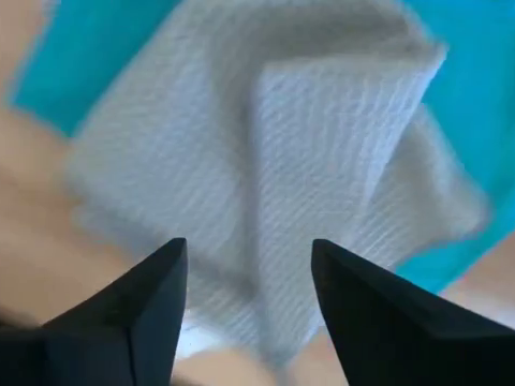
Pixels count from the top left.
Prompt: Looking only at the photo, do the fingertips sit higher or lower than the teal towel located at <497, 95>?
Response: Lower

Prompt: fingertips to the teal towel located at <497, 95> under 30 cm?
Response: Yes

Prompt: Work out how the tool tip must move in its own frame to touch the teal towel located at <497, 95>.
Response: Right 14.8 cm / up 3.8 cm / forward 11.1 cm

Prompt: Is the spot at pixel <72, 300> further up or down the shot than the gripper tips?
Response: Down

